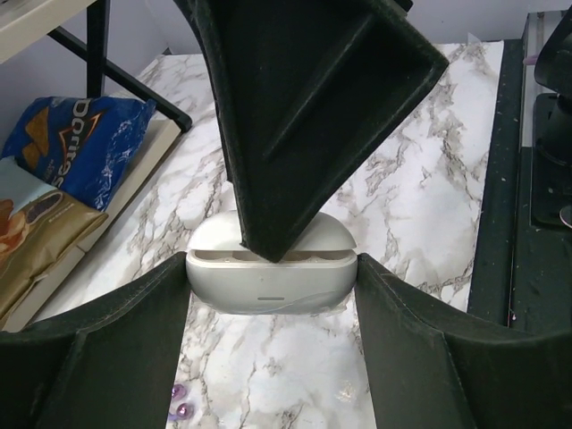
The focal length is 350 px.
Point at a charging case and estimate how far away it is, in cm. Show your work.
Position in the image: (231, 279)
Edges: (187, 262), (357, 262)
Span in the image = 357 - 187 = 170 px
Actual span ~ 6.3 cm
Depth = focal length * actual span / span in the image = 350 * 6.3 / 170 = 13.0 cm
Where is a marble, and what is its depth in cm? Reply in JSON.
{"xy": [256, 371], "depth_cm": 30.4}
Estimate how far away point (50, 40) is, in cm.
61.0
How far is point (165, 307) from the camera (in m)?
0.114
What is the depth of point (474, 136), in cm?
41.3
